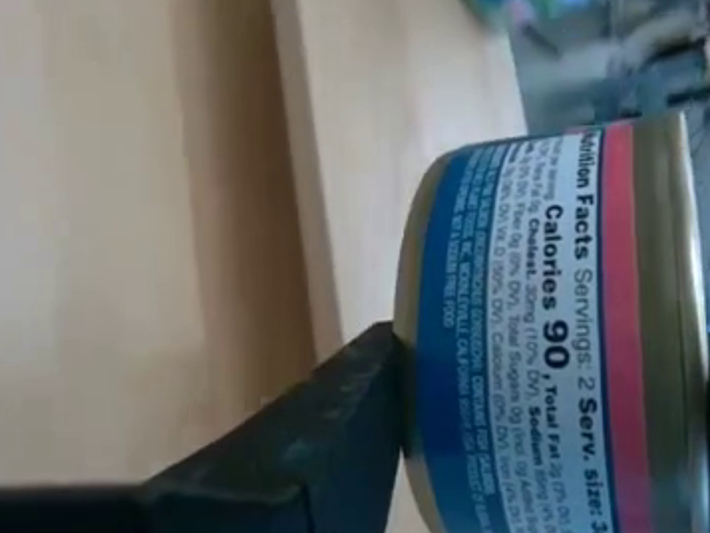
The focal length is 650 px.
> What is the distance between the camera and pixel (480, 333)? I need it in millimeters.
93 mm
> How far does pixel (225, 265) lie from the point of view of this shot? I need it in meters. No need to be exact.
0.25 m
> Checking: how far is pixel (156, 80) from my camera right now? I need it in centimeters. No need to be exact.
24 cm
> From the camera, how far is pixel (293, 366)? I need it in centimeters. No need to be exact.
27 cm
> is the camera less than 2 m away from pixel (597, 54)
nope
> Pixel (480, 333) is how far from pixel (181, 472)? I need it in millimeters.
46 mm
